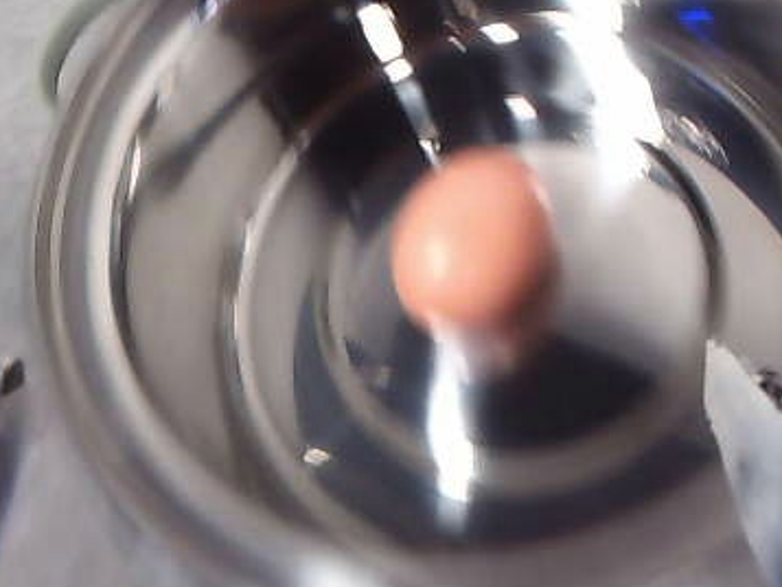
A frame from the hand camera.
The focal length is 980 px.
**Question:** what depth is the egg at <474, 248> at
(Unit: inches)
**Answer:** 11.2 in.

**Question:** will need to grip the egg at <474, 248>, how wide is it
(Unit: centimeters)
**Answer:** 4.9 cm.

